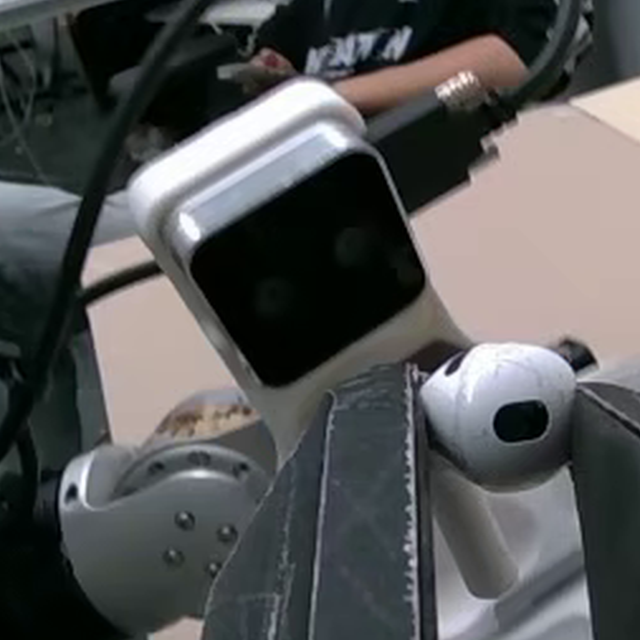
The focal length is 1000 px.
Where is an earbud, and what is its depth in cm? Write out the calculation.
Pixel: (497, 406)
Endpoints: (498, 345), (498, 489)
Size in pixels = 489 - 345 = 144 px
Actual size ≈ 1.4 cm
Depth = focal length · actual size / size in pixels = 1000 · 1.4 / 144 = 9.7 cm
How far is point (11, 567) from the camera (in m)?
0.282
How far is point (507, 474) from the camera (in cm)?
9.9
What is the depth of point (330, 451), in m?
0.078
